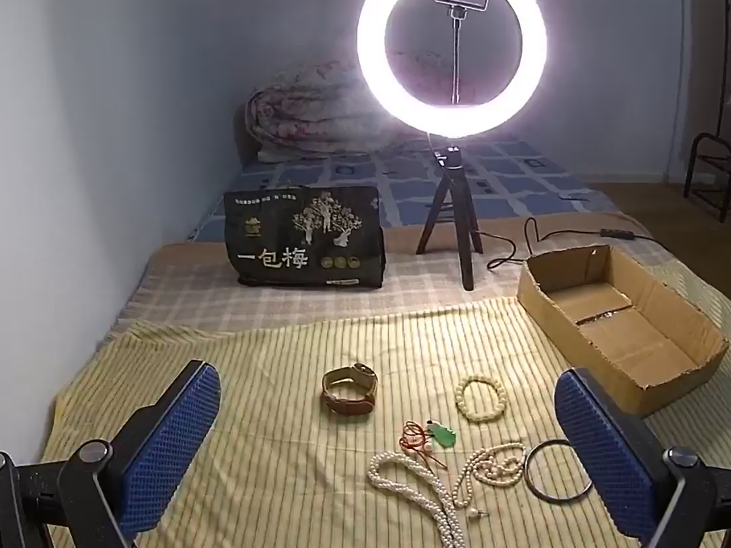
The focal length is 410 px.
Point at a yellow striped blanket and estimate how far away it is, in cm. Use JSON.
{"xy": [263, 535], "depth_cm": 26.9}
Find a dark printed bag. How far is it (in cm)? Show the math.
Position in the image: (304, 245)
Endpoints: (302, 186), (306, 287)
Size in the image = √((306 - 302)² + (287 - 186)²) = 101 px
Actual size ≈ 14.8 cm
Distance from the camera = focal length · actual size / size in the image = 410 · 14.8 / 101 = 60.1 cm
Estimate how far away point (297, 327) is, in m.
0.516
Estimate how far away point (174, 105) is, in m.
0.769
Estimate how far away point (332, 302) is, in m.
0.566
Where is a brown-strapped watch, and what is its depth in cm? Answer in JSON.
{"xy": [350, 393], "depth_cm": 41.9}
